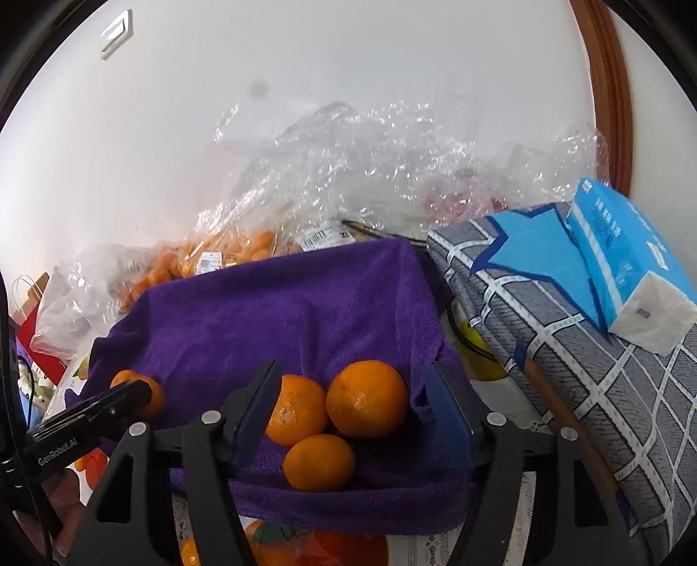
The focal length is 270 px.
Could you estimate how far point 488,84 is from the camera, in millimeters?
Roughly 249 millimeters.
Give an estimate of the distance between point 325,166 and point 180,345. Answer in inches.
About 10.5 inches apart.
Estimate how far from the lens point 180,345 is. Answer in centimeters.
Its depth is about 23.0 centimeters.
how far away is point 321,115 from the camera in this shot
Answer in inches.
The camera is 11.5 inches from point 321,115.
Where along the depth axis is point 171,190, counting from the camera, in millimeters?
Roughly 352 millimeters from the viewpoint.
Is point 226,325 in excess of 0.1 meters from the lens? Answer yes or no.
yes
